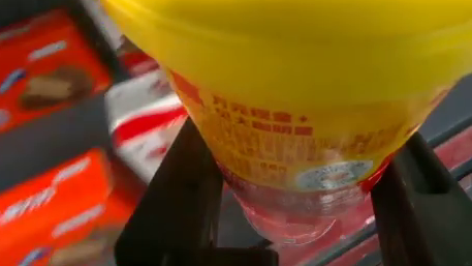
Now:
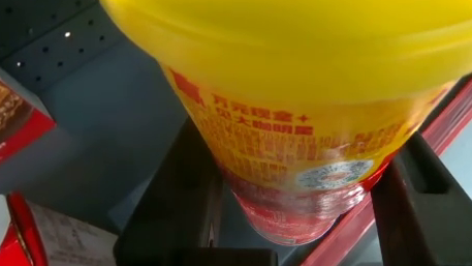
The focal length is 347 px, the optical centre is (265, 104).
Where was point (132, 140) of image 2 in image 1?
hidden
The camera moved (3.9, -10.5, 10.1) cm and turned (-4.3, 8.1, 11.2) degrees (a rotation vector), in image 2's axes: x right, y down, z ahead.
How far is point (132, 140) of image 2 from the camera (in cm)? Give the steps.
In image 1: hidden, so can't triangulate
Estimated depth ≈ 32.3 cm
